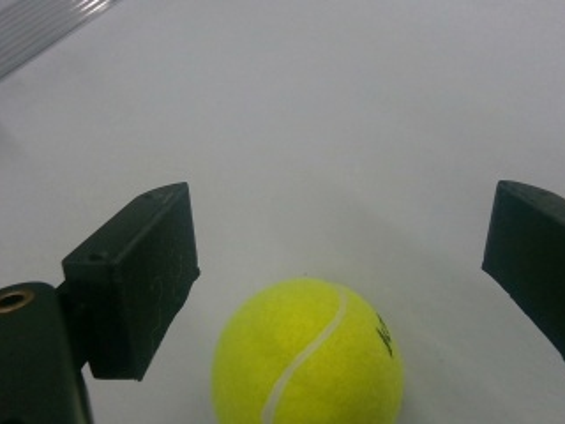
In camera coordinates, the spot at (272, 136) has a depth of 0.24 m.
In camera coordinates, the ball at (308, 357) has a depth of 0.11 m.
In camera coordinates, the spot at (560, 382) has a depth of 0.14 m.
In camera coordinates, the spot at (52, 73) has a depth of 0.32 m.
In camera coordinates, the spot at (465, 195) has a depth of 0.19 m.
